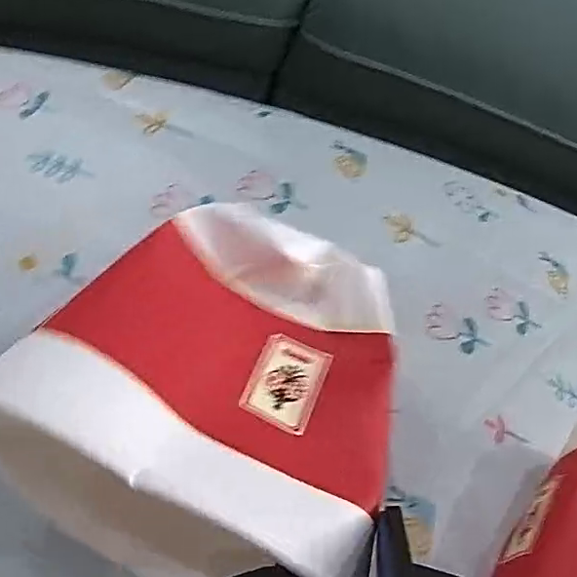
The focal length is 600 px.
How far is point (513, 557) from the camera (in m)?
0.149
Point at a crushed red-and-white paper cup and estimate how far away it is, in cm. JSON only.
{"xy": [196, 416], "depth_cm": 11.1}
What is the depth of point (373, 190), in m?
0.220
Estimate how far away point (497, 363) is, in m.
0.203
